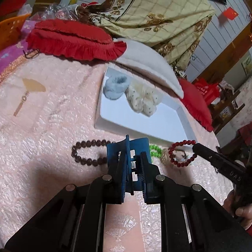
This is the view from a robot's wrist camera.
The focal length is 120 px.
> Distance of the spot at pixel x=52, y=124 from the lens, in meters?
Estimated at 0.171m.
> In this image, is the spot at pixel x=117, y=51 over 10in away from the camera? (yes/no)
yes
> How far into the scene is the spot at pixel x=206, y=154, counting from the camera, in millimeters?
161mm, roughly.
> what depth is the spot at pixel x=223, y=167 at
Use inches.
It's about 4.5in away.
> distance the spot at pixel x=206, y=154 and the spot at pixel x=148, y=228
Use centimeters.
Somewhere around 15.9cm.
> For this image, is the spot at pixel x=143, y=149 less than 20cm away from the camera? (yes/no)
yes
